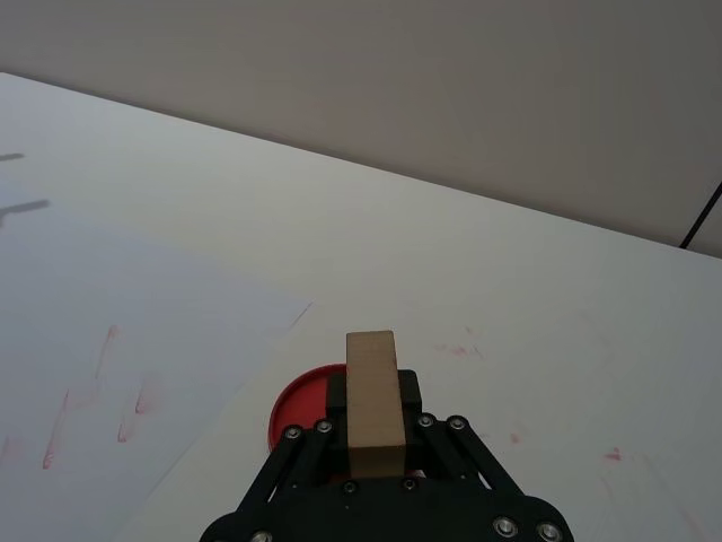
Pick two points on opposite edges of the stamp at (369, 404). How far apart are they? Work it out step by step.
Physical size: about 1.8 cm
Edges: (346, 405), (400, 403)
Size in pixels = sqrt((400 - 346)^2 + (405 - 403)^2) = 54 px
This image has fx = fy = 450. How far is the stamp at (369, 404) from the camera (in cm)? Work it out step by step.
Distance = focal length * physical size / size in pixels = 450 * 1.8 / 54 = 15.0 cm
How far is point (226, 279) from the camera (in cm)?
25.8
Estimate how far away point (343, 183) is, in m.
0.365
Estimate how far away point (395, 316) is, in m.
0.249
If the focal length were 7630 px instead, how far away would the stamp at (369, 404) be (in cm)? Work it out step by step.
Distance = focal length * physical size / size in pixels = 7630 * 1.8 / 54 = 254.3 cm
